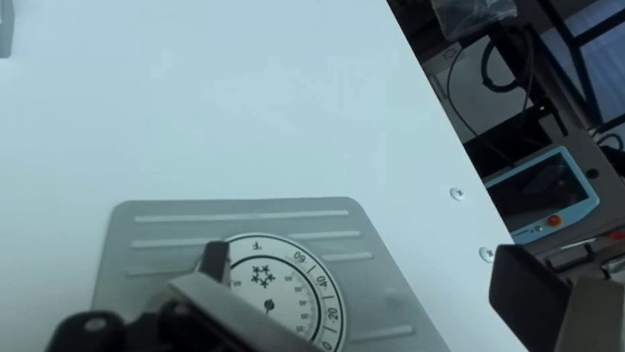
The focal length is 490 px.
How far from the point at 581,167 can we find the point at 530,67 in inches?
16.54

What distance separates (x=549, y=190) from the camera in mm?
1681

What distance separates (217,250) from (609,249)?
196.4cm

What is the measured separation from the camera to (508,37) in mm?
1932

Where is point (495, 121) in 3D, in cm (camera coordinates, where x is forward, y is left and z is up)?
(192.9, -68.5, 20.3)

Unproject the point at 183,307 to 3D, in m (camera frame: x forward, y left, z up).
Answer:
(0.107, 0.029, -0.029)

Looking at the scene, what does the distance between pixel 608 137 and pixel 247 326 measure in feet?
7.67

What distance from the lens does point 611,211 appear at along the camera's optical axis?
1.60 metres

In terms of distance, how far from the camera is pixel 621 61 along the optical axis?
225.0cm

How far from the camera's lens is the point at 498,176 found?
180.1cm

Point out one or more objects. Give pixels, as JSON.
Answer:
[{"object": "dial", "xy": [274, 291]}]

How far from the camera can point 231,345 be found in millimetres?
89

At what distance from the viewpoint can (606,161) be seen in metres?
1.66

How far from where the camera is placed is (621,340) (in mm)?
102
